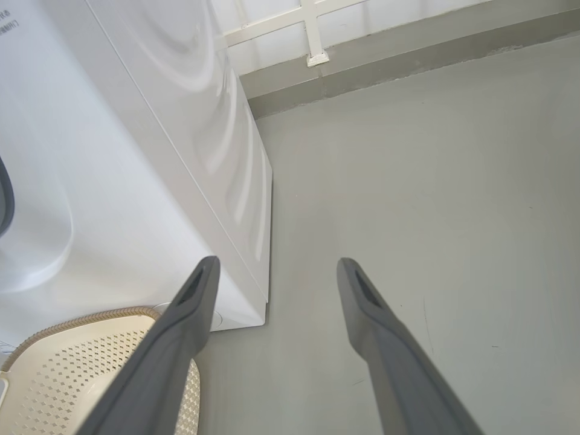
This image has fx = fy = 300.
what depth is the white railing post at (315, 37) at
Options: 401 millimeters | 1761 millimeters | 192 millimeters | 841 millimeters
841 millimeters
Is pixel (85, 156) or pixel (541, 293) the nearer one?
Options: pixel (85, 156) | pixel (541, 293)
pixel (85, 156)
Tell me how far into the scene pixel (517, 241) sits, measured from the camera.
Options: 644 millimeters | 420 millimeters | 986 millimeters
420 millimeters
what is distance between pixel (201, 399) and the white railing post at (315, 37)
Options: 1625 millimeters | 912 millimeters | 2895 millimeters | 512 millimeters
912 millimeters
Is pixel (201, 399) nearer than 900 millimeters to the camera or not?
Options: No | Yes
Yes
